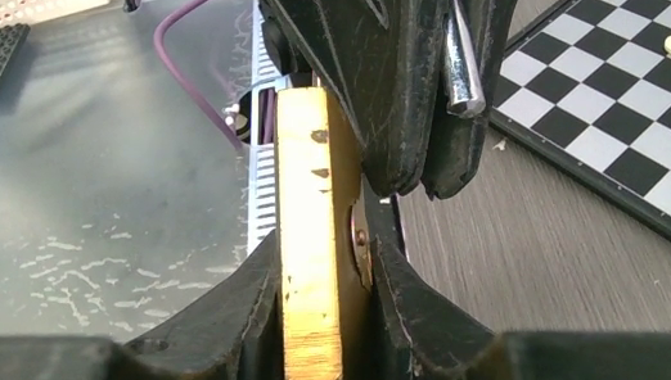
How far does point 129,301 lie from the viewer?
46.9 cm

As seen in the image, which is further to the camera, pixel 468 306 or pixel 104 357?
pixel 468 306

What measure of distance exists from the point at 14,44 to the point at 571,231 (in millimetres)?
687

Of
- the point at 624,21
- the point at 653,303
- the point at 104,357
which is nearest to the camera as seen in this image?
the point at 104,357

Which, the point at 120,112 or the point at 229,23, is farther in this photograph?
the point at 229,23

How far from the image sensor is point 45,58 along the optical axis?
0.704m

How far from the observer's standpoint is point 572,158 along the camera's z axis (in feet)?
1.460

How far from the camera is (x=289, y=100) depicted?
0.093 metres

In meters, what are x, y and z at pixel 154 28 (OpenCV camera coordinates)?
(-0.227, -0.203, 0.695)

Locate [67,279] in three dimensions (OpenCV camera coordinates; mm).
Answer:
(-238, 79, 495)

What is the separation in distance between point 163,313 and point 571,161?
1.157ft

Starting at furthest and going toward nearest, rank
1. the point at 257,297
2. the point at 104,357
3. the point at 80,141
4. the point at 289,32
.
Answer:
1. the point at 80,141
2. the point at 289,32
3. the point at 257,297
4. the point at 104,357

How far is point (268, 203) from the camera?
1.645 ft

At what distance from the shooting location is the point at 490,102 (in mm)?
122

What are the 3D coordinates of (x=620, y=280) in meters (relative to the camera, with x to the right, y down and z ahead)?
(0.207, 0.066, 0.401)

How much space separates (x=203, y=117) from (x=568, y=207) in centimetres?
36.6

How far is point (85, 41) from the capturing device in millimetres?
708

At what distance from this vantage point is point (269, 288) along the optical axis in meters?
0.102

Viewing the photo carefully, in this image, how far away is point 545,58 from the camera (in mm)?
514

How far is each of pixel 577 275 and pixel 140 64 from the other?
52.4cm

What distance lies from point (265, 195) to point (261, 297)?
0.414m

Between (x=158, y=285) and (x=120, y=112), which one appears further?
(x=120, y=112)
